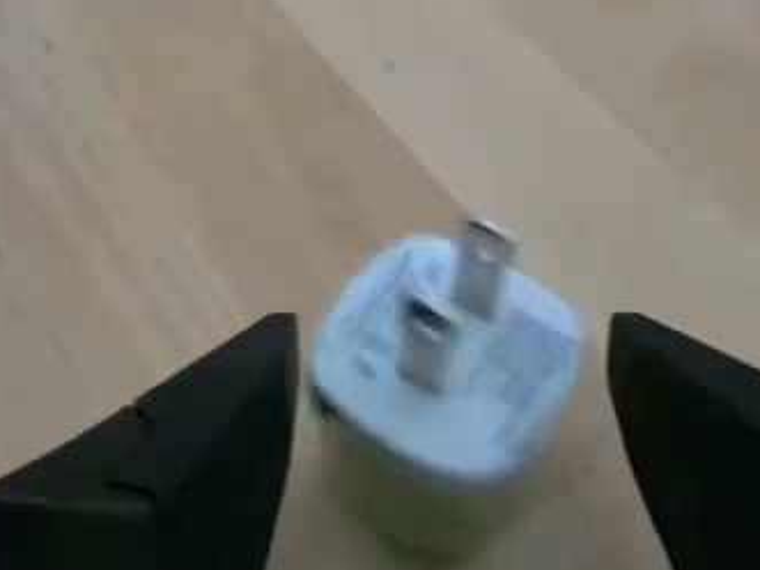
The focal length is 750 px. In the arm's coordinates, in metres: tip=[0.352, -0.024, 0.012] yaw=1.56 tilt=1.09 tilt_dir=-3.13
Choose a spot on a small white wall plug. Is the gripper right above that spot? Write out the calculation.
Small white wall plug: at (444, 389)
Spot straight below the gripper: (452, 341)
Gap right in the image ≈ -0.003 m
Gap up in the image ≈ -0.017 m
Image right, in the arm's axes = (cos(yaw), sin(yaw)) = (cos(1.56), sin(1.56)) = (0.011, 1.000)
Image up, in the arm's axes = (-sin(yaw), cos(yaw)) = (-1.000, 0.011)
Move = gap right * image right + gap up * image up = -0.003 * (0.011, 1.000) + (-0.017) * (-1.000, 0.011) = (0.017, -0.003) m
Target = tip + move = (0.352, -0.024) + (0.017, -0.003) = (0.369, -0.027) m
Length of the move = sqrt(0.017^2 + (-0.003)^2) = 0.017 m
Lined up (within 0.02 m)? 0.017 < 0.02, so yes
